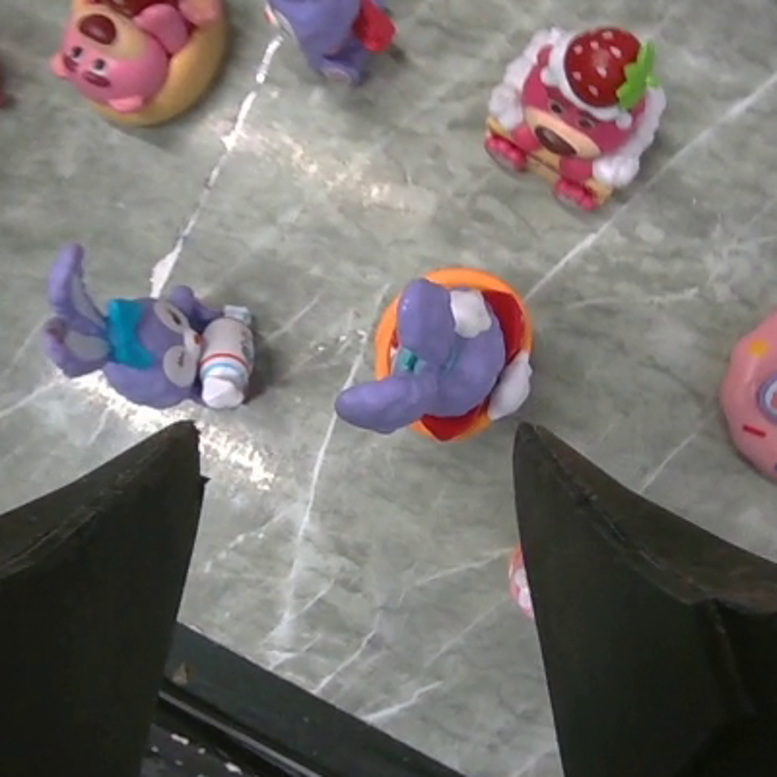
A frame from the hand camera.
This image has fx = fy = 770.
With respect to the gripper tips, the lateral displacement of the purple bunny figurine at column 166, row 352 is 6.2 cm left.
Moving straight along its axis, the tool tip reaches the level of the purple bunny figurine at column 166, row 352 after 6.9 cm.
